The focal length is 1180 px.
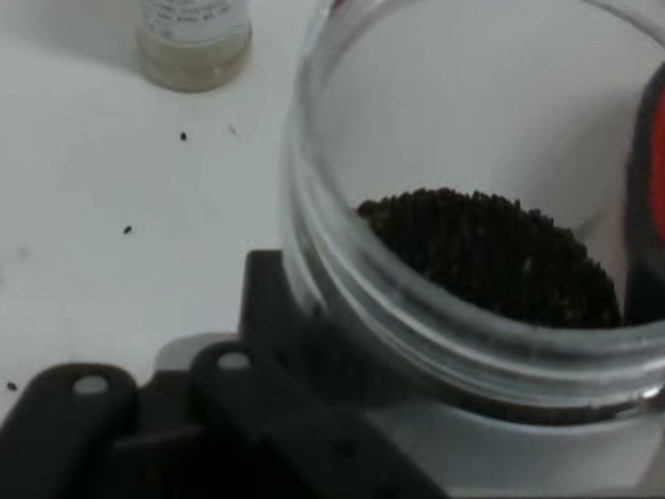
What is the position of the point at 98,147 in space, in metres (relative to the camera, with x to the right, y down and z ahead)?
(-0.073, -0.032, 0.366)

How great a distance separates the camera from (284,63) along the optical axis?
1.268ft

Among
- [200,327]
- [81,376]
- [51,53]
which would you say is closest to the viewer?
[81,376]

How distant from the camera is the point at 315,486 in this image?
112 millimetres

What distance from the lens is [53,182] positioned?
35.9cm

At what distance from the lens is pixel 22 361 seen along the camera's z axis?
0.331m

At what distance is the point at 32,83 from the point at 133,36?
1.47 inches

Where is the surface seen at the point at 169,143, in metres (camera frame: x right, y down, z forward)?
(-0.051, -0.033, 0.368)

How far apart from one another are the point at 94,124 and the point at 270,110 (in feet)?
0.184

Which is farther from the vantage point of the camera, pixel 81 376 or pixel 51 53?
pixel 51 53

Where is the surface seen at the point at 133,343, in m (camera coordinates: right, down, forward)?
(-0.056, 0.027, 0.335)

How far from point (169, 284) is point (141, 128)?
57 millimetres

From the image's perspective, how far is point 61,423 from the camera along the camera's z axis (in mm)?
133

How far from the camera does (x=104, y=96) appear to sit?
14.80 inches

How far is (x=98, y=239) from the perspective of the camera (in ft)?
1.150

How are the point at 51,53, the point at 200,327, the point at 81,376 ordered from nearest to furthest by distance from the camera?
the point at 81,376
the point at 200,327
the point at 51,53

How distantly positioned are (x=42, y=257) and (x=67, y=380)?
21.1cm

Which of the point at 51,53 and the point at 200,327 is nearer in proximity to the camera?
the point at 200,327

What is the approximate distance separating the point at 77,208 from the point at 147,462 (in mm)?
228

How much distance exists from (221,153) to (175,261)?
0.133 feet

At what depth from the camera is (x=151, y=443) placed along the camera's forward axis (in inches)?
5.37

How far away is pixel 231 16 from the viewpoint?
1.176ft
